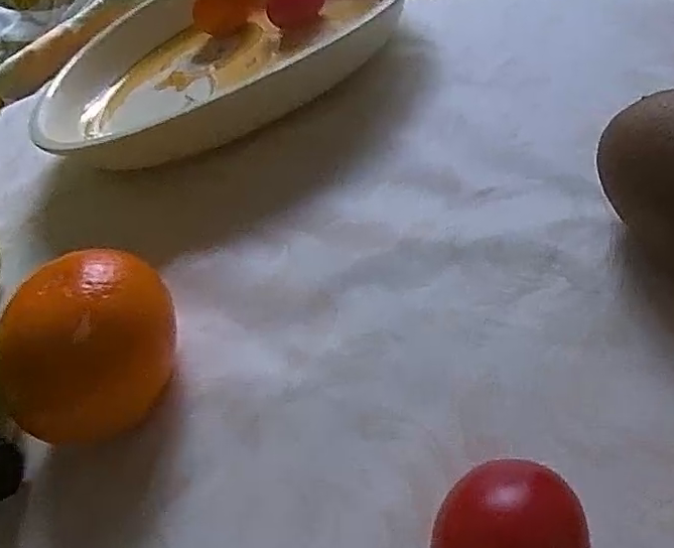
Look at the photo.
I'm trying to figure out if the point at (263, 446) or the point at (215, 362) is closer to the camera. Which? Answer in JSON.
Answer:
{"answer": "point at (263, 446)"}
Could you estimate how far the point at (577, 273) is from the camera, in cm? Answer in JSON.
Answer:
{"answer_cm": 16.2}
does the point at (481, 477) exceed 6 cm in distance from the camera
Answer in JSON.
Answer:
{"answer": true}
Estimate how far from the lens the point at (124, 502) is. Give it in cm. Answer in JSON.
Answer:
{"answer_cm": 15.8}
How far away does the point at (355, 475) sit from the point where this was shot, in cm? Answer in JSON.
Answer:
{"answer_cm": 14.2}
